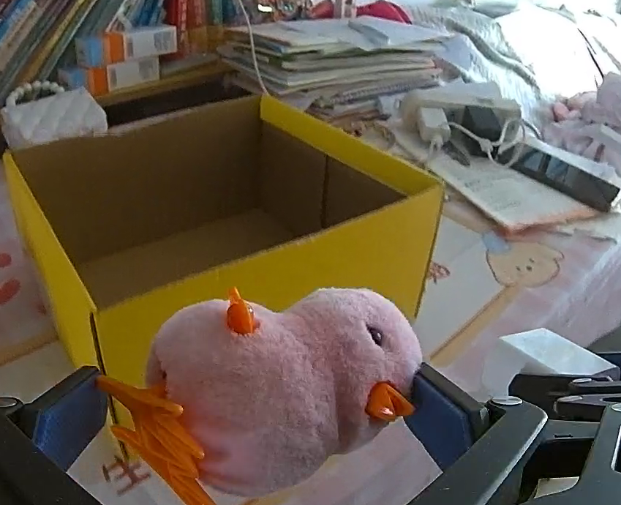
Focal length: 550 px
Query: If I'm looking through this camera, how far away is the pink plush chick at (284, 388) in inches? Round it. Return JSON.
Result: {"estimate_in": 5}
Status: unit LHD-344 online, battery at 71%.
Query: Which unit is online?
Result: LHD-344
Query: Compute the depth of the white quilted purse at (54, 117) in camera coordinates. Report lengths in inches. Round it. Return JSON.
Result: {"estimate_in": 24}
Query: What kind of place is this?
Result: It is a cluttered indoor room with a tabletop covered in a pale, printed cloth.
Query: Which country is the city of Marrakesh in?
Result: Morocco
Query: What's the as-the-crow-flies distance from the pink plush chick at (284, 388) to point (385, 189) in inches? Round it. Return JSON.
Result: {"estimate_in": 12}
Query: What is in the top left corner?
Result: There is a row of books in the top left corner.
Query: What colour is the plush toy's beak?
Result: The beak is orange.
